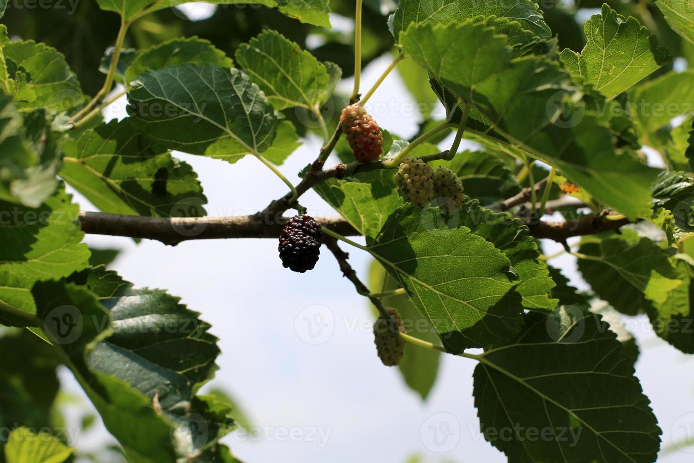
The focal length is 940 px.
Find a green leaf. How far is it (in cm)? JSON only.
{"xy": [532, 110], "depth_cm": 26.3}
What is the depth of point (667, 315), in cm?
38.9
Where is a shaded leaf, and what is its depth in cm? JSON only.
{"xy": [451, 277], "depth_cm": 31.3}
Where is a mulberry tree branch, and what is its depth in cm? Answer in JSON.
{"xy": [275, 227], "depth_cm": 33.8}
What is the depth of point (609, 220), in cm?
37.5
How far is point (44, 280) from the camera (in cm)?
29.1
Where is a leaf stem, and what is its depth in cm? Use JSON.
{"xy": [109, 75], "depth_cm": 38.4}
